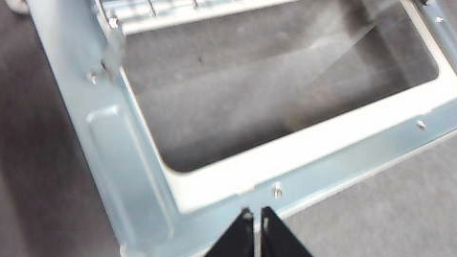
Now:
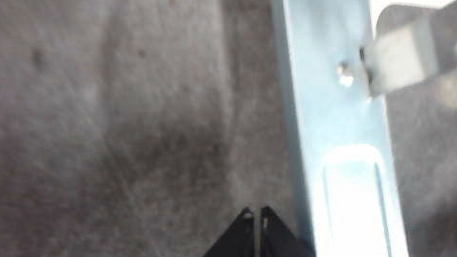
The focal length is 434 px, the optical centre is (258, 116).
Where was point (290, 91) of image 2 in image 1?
[61, 92]
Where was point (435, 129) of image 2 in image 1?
[235, 93]
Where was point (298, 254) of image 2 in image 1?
on the gripper
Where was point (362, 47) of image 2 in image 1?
[104, 60]
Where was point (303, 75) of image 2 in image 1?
[66, 82]
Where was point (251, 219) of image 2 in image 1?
on the gripper
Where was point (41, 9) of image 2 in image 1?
out of view
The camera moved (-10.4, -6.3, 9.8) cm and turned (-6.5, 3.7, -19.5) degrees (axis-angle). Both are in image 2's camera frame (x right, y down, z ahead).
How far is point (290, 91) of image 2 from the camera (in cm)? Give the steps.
In image 1: (61, 92)
Lens distortion: small
Without the rotation = (61, 92) rotated by (6.5, -3.7, 19.5) degrees = (51, -32)
Disparity in x = 51 - 290 = -239 px
Pixels from centre = 51 - 258 = -207 px
Depth = (focal length × move right - pixels from centre × move ahead) / disparity = (434 × (-10.4) - (-207) × 9.8) / (-239) = (-4513.6 - (-2028.6)) / (-239) = -2485 / (-239) = 10.4 cm
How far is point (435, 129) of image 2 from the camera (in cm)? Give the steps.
In image 1: (235, 93)
Lens distortion: small
Without the rotation = (235, 93) rotated by (6.5, -3.7, 19.5) degrees = (224, 33)
Disparity in x = 224 - 435 = -211 px
Pixels from centre = 224 - 258 = -34 px
Depth = (focal length × move right - pixels from centre × move ahead) / disparity = (434 × (-10.4) - (-34) × 9.8) / (-211) = (-4513.6 - (-333.2)) / (-211) = -4180.4 / (-211) = 19.8 cm
